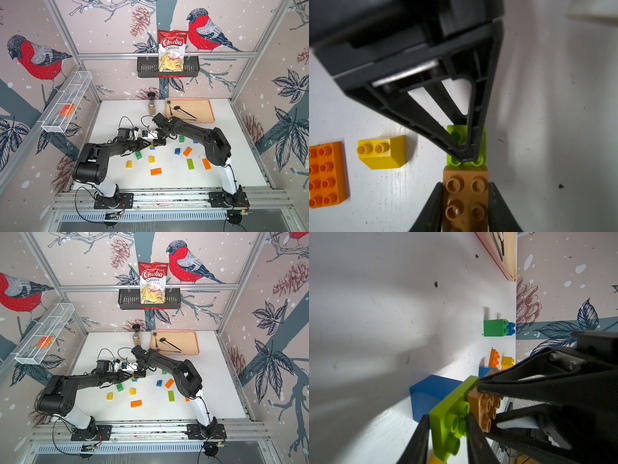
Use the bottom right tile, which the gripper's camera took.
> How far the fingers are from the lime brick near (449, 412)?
About 1.5 centimetres from the lime brick near (449, 412).
